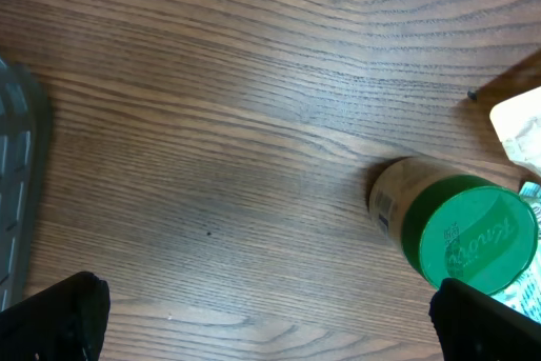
Q: A gripper heading camera-left to come level with the jar at x=459, y=223 halts here. Which error is this, stopped short or overshot?
A: overshot
Q: Panning which way, right or left, would be a mistake if you want the jar at x=459, y=223 centred in the shot?
A: left
